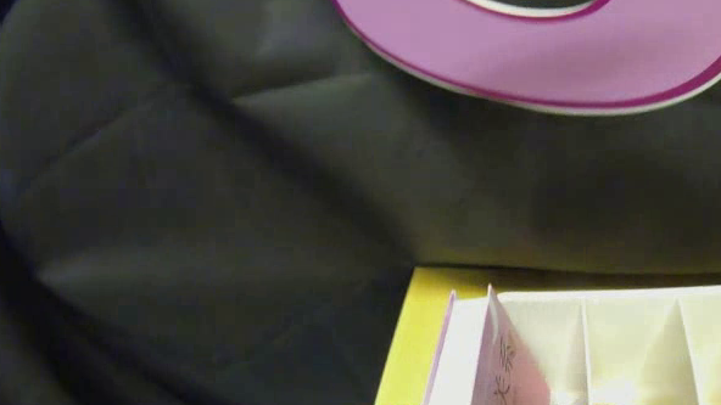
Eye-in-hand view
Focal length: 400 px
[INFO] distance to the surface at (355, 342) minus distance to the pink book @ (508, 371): 13.8 inches.
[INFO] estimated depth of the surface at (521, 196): 14.0 inches.
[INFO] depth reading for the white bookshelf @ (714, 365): 10.1 inches.
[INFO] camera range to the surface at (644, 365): 11.5 inches.
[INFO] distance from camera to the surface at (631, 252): 14.5 inches.
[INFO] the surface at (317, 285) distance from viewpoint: 20.4 inches.
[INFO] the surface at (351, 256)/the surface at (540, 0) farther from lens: The surface at (351, 256).
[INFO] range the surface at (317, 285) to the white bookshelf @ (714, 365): 20.3 inches.
